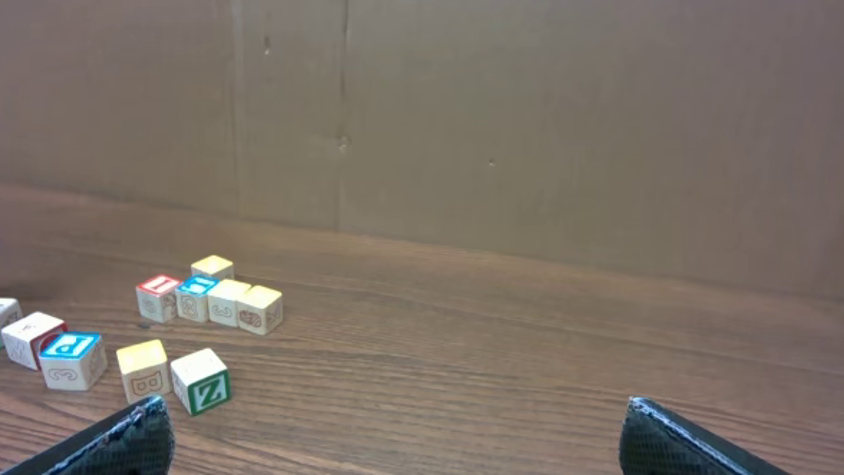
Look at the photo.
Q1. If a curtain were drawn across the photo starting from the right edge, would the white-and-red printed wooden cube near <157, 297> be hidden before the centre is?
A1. no

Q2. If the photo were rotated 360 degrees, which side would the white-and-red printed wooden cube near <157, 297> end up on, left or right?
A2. left

